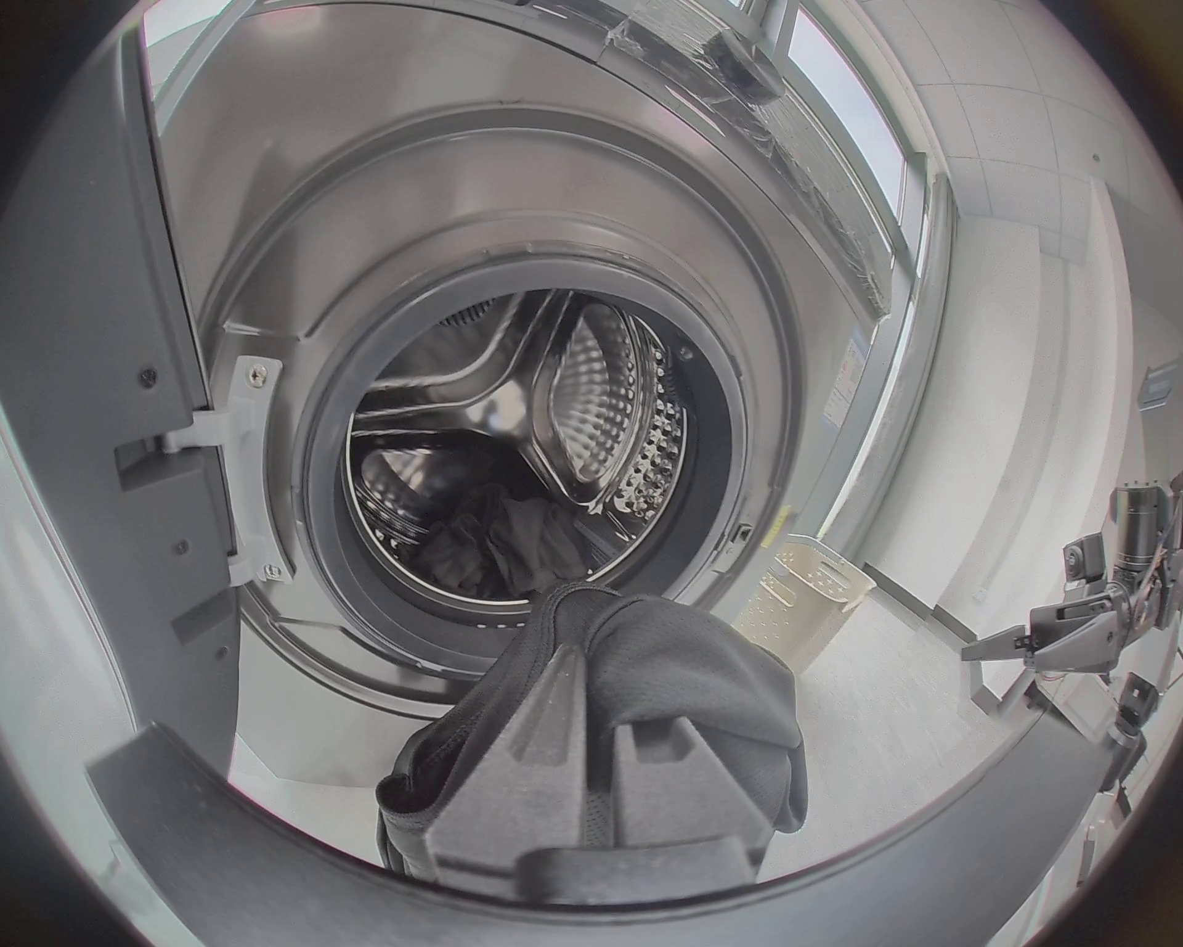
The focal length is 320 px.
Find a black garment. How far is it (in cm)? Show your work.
Location: (503, 547)
Edge pixels: (487, 598), (519, 501)
Size in pixels = √((519 - 487)² + (598 - 501)²) = 102 px
Actual size ≈ 10.6 cm
Distance from the camera = focal length × actual size / size in pixels = 320 × 10.6 / 102 = 33.3 cm
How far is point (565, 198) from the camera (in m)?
0.124
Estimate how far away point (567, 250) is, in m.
0.134
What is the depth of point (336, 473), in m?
0.135
